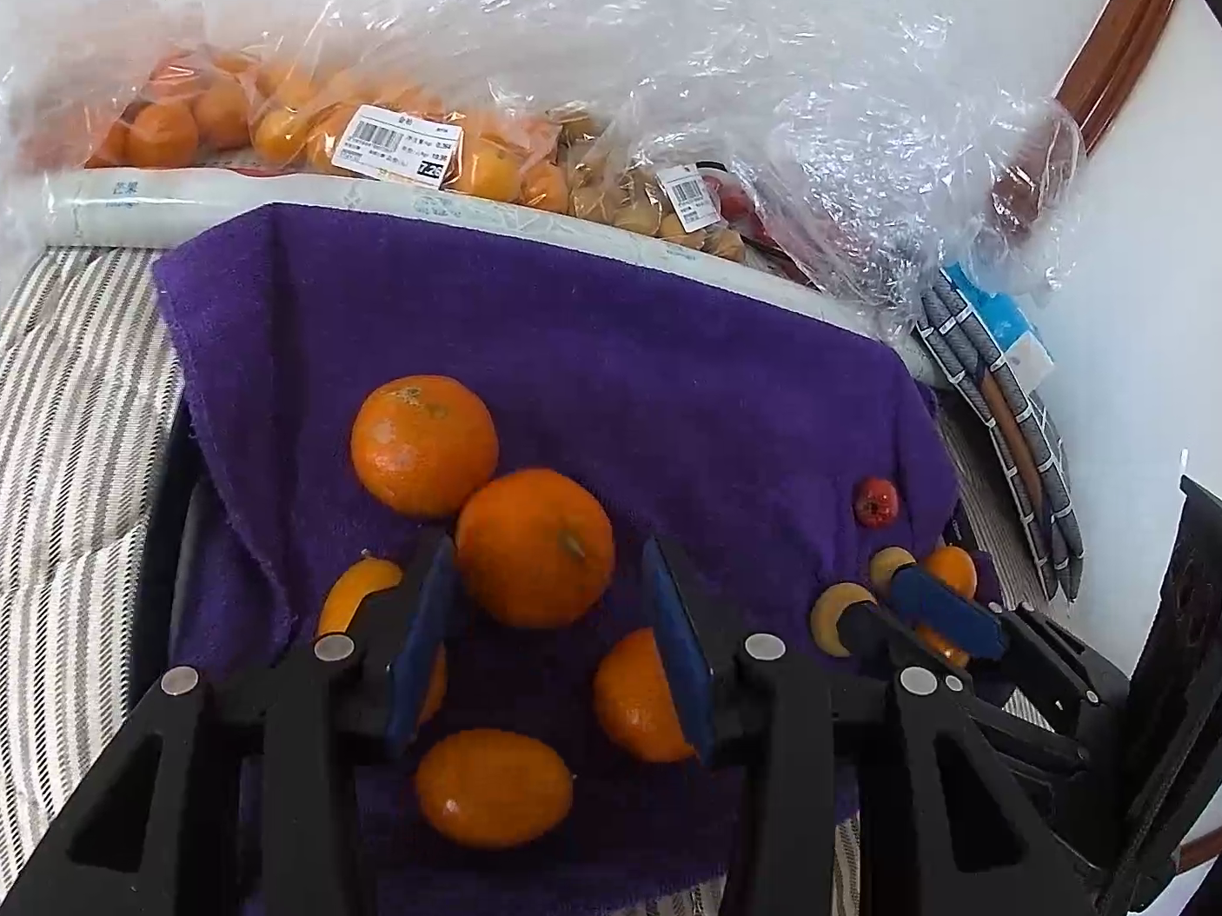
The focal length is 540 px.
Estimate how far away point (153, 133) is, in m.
0.17
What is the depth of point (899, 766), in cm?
4.8
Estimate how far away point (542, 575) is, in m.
0.12
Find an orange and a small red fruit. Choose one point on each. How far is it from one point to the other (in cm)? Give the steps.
Orange: at (535, 541), depth ≈ 12.0 cm
Small red fruit: at (878, 502), depth ≈ 20.8 cm
Gap across the image ≈ 15.3 cm
Depth gap = 20.8 - 12.0 = 8.8 cm
Total distance = √(gap across the image² + depth gap²) = √(15.3² + 8.8²) = 17.7 cm
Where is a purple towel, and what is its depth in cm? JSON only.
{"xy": [723, 423], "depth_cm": 21.7}
